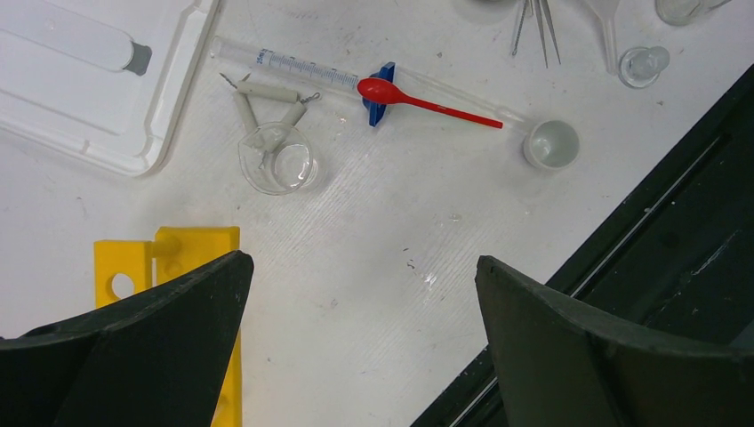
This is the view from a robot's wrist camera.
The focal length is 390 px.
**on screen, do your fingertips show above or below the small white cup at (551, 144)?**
The fingertips appear below the small white cup at (551, 144) in the image.

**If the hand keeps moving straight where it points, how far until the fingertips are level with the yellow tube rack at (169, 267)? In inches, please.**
I'd say 4.3 in.

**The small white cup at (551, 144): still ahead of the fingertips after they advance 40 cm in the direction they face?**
No

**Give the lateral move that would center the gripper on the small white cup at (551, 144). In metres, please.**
It's 0.168 m right.

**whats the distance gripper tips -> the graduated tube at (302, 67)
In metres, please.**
That's about 0.264 m.

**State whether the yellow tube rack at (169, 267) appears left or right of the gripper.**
Left, I think.

